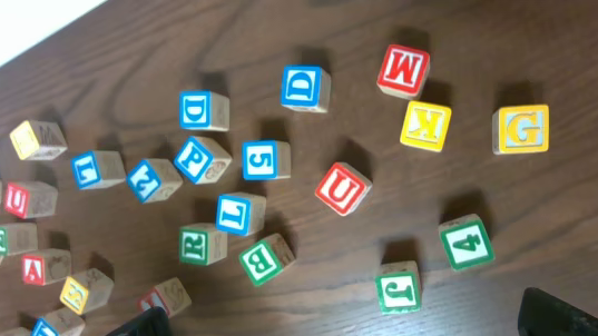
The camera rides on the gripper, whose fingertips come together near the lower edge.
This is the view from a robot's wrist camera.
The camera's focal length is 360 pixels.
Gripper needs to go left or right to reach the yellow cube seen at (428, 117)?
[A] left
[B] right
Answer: [B]
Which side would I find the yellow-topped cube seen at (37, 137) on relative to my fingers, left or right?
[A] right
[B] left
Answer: [B]
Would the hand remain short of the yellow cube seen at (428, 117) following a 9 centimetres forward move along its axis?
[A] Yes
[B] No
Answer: [A]
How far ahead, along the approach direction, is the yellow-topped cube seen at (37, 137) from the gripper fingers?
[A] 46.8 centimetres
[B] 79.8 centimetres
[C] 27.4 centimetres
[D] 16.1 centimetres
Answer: [C]
